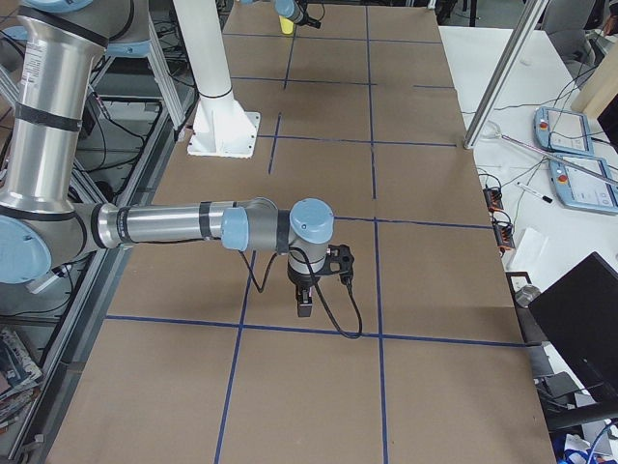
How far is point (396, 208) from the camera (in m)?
1.271
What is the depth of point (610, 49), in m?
1.515
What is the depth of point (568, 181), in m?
1.455
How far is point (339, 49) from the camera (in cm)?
188.8
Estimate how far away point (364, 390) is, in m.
0.930
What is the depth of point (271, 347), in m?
0.988
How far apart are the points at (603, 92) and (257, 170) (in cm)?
158.4
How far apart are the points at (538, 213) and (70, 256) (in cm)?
153.0
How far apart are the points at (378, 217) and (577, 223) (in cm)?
78.9
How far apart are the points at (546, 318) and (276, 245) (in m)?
0.778
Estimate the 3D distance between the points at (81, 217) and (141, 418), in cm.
53.4
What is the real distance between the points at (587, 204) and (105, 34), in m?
1.631
